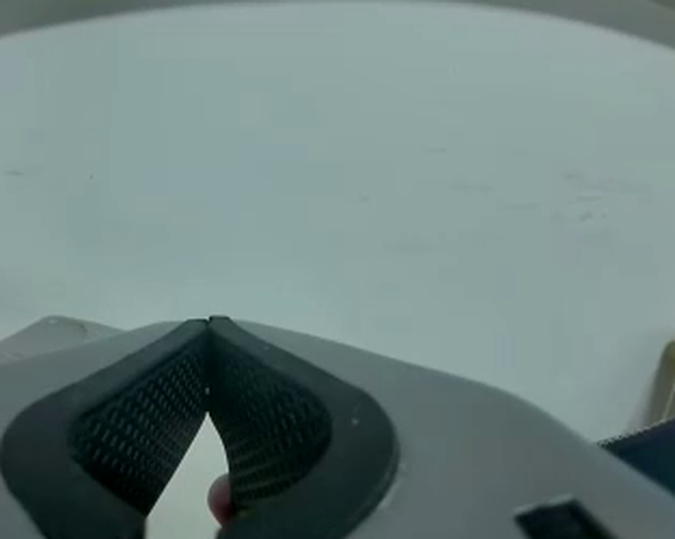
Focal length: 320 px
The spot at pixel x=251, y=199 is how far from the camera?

~45.3 centimeters

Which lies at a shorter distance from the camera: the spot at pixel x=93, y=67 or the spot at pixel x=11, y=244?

the spot at pixel x=93, y=67

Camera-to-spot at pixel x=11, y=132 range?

~34.9 centimeters

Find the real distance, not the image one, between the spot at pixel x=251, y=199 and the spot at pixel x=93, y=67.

~34.5 centimeters

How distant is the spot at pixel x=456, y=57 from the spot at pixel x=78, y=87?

~60.9 centimeters

